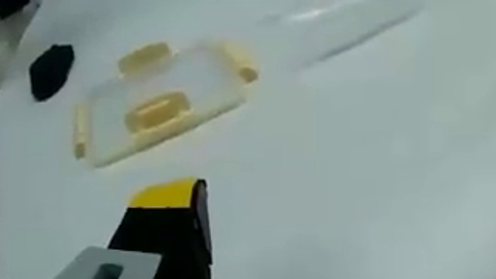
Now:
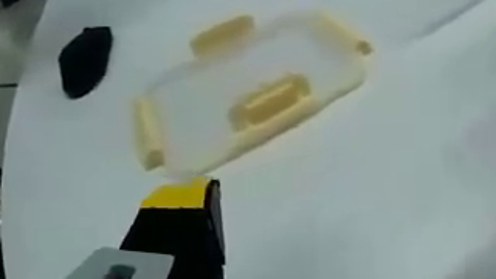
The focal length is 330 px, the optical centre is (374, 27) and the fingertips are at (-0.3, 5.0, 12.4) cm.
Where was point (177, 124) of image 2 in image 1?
[101, 124]
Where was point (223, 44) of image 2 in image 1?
[145, 64]
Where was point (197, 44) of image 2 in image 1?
[123, 64]
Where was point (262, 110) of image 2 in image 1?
[151, 118]
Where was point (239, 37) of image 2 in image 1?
[157, 60]
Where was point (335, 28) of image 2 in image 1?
[228, 56]
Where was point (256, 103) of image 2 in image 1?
[144, 112]
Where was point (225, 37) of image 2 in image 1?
[146, 59]
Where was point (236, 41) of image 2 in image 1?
[155, 62]
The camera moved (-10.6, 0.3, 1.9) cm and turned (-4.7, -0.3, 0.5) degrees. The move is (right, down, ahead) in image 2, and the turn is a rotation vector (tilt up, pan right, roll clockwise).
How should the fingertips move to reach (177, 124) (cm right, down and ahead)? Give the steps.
Same point in image 1: (101, 124)
Lens distortion: too large to triangulate
Depth ≈ 21.2 cm
Right of the camera ≈ -15.1 cm
Down from the camera ≈ 7.4 cm
From the fingertips = (right, down, depth) − fingertips = (-15.1, 7.4, 21.2) − (-0.3, 5.0, 12.4) = (-14.8, 2.4, 8.8) cm
If I closed now, would that point be between the fingertips? no
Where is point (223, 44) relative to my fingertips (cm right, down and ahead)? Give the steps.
Same point in image 1: (145, 64)
Lens distortion: too large to triangulate
Depth ≈ 26.6 cm
Right of the camera ≈ -13.1 cm
Down from the camera ≈ 1.5 cm
From the fingertips = (right, down, depth) − fingertips = (-13.1, 1.5, 26.6) − (-0.3, 5.0, 12.4) = (-12.8, -3.5, 14.2) cm
If I closed now, would that point be between the fingertips? no
